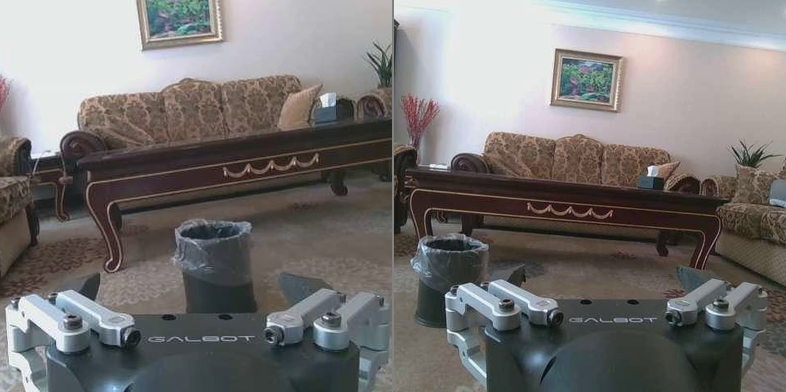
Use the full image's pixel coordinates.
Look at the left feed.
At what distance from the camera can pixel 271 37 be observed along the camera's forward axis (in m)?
3.826

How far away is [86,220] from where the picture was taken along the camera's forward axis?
9.168 feet

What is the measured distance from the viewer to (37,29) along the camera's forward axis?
11.117 ft

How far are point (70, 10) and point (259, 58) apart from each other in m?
1.848

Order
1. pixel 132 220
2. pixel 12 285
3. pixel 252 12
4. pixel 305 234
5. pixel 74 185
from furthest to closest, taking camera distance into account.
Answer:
pixel 252 12
pixel 74 185
pixel 132 220
pixel 305 234
pixel 12 285

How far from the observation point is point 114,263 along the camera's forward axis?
1.688 metres

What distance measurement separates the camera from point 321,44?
3.933 meters

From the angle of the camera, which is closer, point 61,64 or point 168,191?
point 168,191

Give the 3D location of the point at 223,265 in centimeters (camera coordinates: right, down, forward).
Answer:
(7.7, 19.8, 111.1)

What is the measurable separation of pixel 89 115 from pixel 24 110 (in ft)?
2.309

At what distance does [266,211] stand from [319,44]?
7.612ft

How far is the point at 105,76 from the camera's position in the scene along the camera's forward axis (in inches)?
140.65

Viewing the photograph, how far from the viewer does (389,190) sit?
2.644 meters

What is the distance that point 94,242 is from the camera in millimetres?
2215

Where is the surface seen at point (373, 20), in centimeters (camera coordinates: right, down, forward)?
(179.6, -177.5, 401.0)

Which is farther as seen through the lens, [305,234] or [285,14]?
[285,14]

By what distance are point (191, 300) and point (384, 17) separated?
4048 millimetres

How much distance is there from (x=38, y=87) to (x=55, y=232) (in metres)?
1.613

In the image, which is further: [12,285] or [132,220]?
[132,220]

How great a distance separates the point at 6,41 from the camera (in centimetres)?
334.9

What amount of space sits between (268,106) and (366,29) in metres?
1.455

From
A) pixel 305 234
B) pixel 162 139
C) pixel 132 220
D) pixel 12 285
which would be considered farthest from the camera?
pixel 162 139

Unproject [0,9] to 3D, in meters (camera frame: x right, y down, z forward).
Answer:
(-1.745, -1.670, 3.301)
